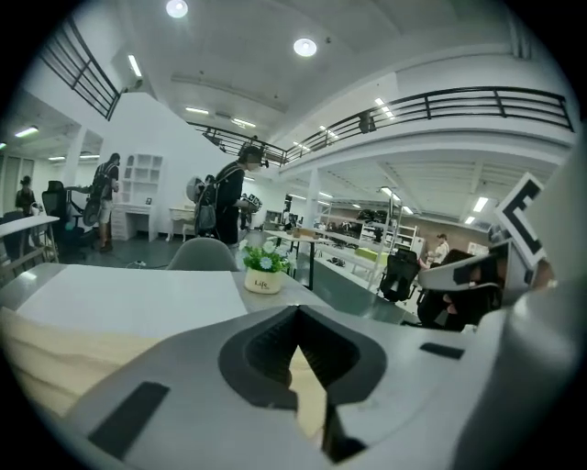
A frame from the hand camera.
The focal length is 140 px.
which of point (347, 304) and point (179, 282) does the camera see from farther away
Point (347, 304).

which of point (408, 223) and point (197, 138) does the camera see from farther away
Point (408, 223).

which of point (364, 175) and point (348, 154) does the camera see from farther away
Point (364, 175).

